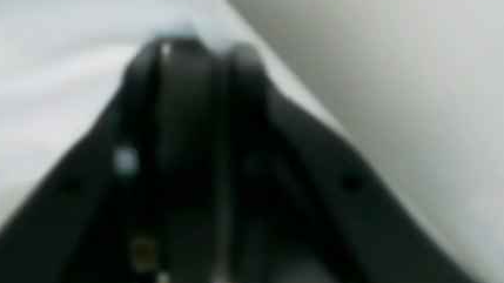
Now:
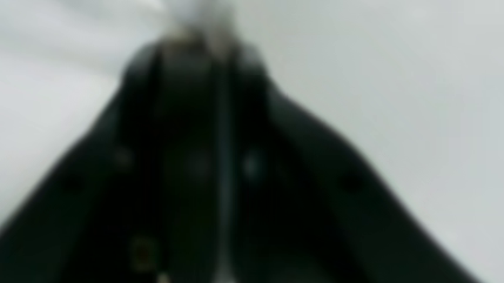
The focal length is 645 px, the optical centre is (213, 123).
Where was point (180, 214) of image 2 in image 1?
on the gripper
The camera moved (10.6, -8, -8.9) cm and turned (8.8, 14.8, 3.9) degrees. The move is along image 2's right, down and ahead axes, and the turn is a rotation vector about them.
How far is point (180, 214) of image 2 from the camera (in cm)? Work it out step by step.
Match in image 1: it moves with the camera, so can't triangulate
Depth ≈ 9.4 cm
